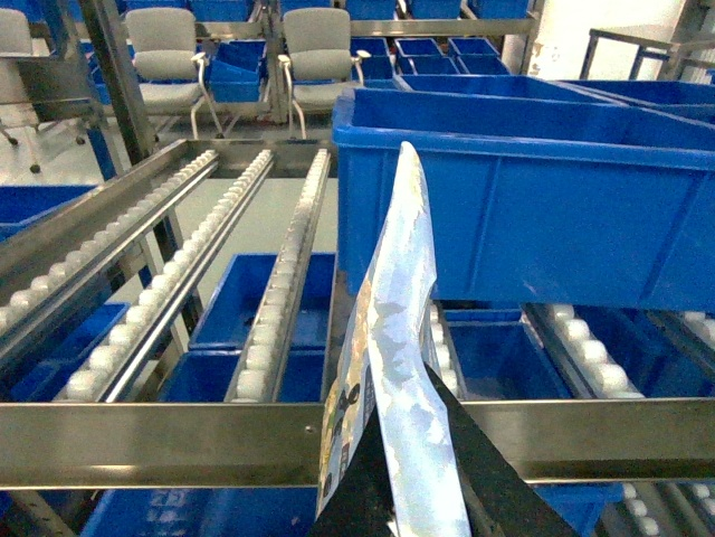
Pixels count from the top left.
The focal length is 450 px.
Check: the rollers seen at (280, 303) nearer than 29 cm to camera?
No.
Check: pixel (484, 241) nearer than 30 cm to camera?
No.
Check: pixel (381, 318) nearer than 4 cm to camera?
No.
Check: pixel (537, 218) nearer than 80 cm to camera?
Yes.
